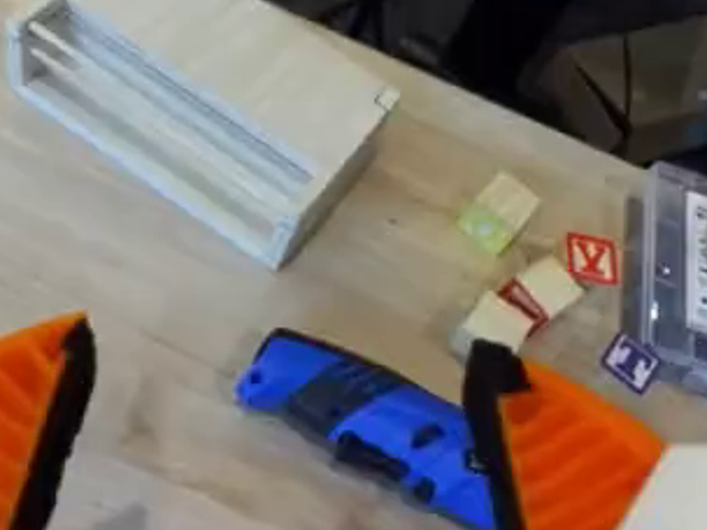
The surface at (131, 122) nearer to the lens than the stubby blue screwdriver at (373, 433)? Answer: No
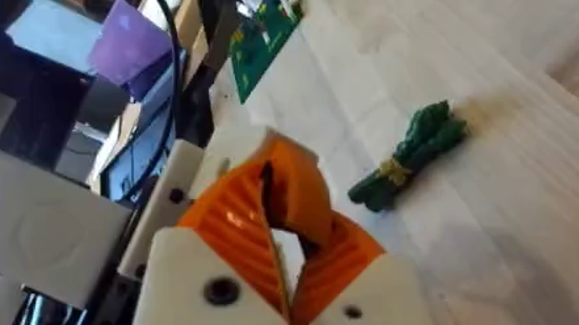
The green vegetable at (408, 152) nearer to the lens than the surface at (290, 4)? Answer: Yes
